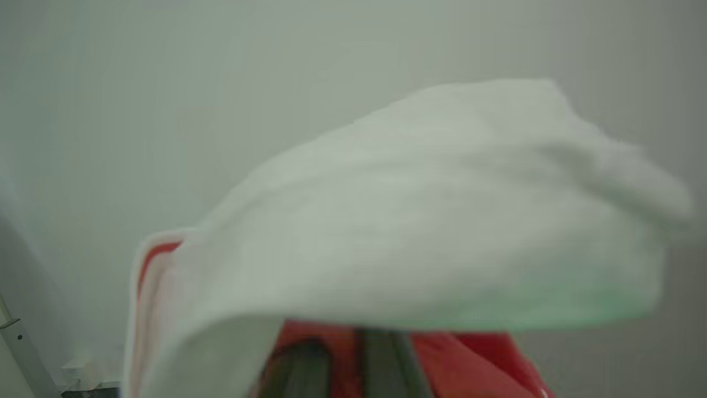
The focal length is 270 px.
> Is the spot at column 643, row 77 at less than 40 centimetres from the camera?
no
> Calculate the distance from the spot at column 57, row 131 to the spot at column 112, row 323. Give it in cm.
They're about 55.0 centimetres apart.
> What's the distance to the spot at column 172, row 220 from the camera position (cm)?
The spot at column 172, row 220 sits about 70.0 centimetres away.
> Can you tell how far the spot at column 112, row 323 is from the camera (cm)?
Looks like 78.0 centimetres.
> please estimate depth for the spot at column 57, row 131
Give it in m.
It's roughly 0.644 metres from the lens.
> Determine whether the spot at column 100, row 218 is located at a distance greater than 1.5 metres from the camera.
no
